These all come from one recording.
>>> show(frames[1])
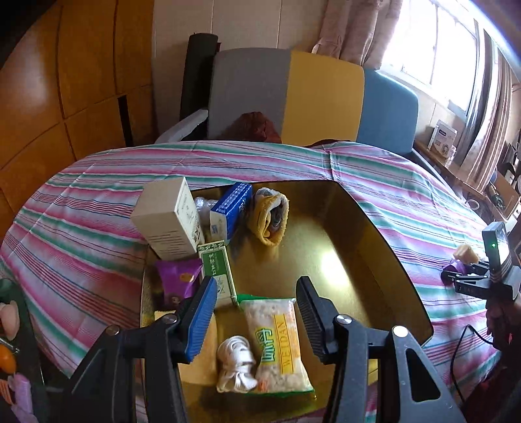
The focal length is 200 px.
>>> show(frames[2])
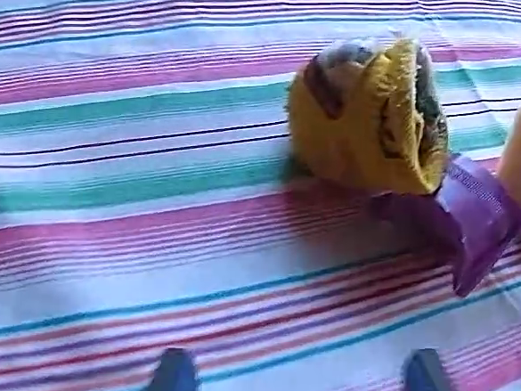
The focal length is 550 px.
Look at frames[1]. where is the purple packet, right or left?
Left
